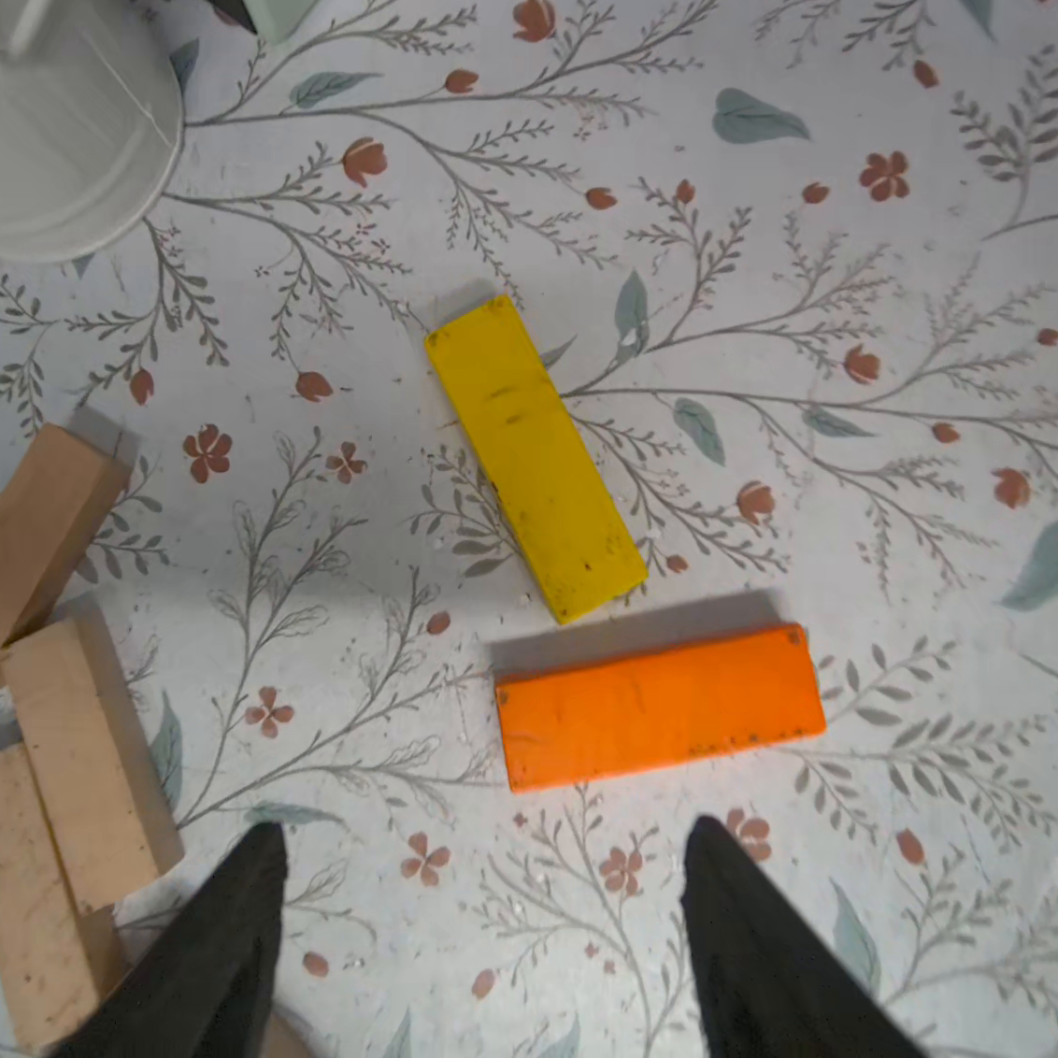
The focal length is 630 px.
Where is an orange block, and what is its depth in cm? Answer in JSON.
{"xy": [714, 697], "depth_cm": 17.4}
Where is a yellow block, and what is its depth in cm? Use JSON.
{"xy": [583, 557], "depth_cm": 17.9}
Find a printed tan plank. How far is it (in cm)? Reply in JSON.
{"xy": [116, 834], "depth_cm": 17.7}
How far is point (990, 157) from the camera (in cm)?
20.1
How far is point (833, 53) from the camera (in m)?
0.208
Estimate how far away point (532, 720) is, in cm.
17.5
